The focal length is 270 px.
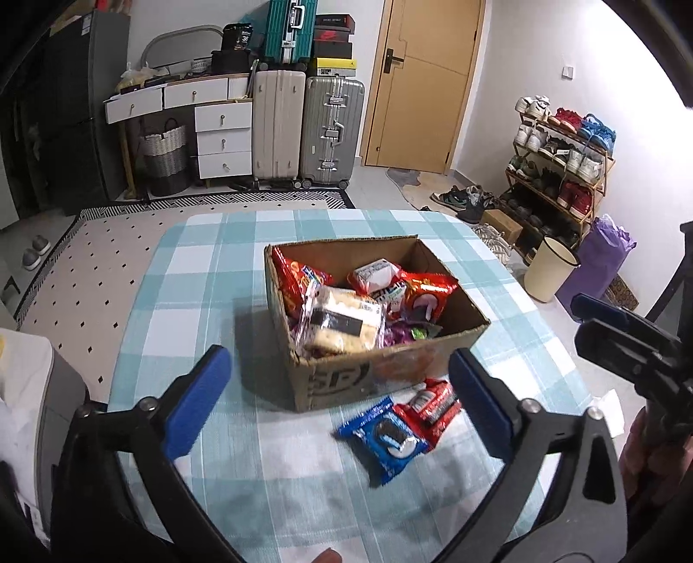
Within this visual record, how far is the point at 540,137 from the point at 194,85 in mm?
2144

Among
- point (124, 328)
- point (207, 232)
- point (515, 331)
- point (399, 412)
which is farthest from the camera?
point (124, 328)

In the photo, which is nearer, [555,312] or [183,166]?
[555,312]

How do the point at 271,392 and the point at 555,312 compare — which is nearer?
the point at 271,392

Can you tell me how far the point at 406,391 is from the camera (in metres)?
0.29

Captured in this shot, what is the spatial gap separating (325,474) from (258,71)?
1.75 metres

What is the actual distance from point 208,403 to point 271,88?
163.5cm

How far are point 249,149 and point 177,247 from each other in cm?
129.2

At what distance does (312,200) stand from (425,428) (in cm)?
149.7

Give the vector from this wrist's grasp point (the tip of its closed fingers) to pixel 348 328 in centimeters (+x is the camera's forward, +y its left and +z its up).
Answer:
(12.3, -0.7, -1.8)

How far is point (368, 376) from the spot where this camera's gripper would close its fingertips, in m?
0.12

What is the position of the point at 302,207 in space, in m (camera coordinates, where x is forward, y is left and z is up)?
(1.504, 0.220, 0.379)

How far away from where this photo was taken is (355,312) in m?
0.26

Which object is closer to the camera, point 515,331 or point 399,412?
point 399,412

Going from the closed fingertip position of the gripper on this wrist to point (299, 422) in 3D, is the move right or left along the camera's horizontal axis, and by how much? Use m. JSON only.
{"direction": "left", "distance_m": 0.044}

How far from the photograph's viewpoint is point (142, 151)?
1275mm

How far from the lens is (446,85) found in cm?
190.1

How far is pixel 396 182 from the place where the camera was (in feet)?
6.82

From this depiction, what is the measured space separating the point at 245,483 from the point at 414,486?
17.3 centimetres

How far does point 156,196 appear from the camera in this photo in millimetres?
1482

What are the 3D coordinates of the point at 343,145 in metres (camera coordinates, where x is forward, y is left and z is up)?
(1.566, -0.015, 0.811)

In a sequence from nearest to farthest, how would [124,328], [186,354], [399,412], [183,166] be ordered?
1. [399,412]
2. [186,354]
3. [124,328]
4. [183,166]

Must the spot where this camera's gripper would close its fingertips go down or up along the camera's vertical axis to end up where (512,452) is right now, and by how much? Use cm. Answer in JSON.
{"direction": "down", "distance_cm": 1.7}

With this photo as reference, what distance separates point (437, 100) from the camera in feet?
6.57

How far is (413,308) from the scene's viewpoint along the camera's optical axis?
291 millimetres

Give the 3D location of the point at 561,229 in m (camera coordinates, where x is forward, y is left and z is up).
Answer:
(1.261, -1.420, 0.279)

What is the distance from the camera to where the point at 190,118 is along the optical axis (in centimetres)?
141.5
